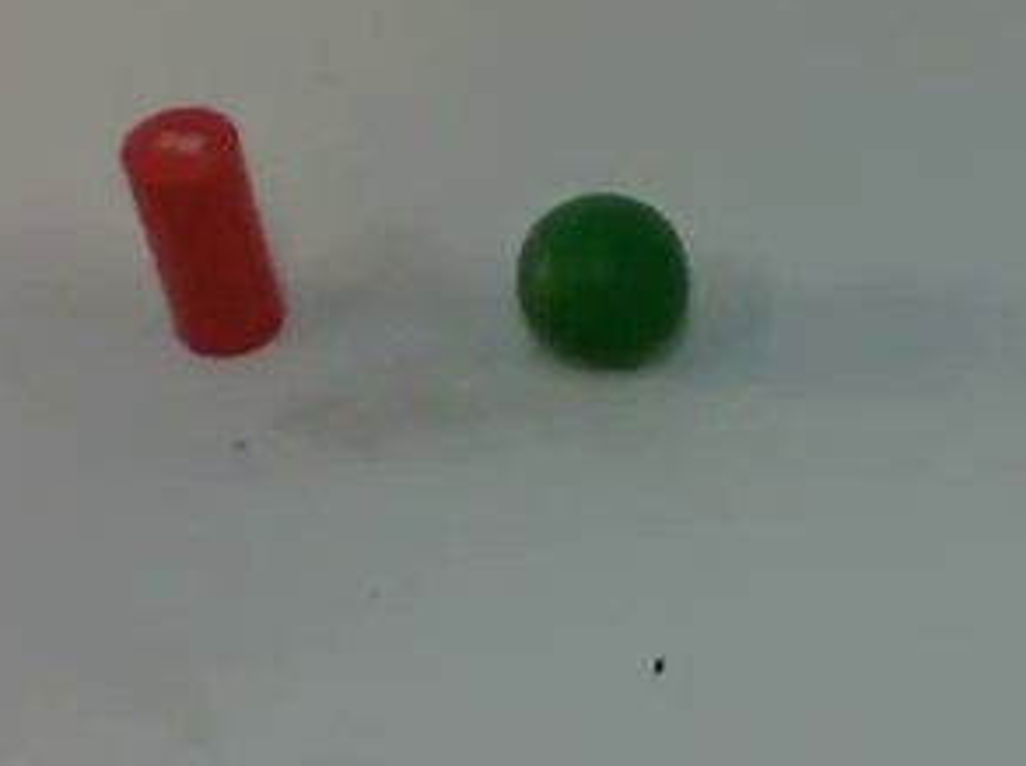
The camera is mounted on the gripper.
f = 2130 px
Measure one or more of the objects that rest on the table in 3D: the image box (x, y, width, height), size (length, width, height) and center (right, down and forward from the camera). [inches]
- green ball: [518, 192, 172, 179], [1.6, 1.1, 1.6], [1.0, -0.8, 21.6] in

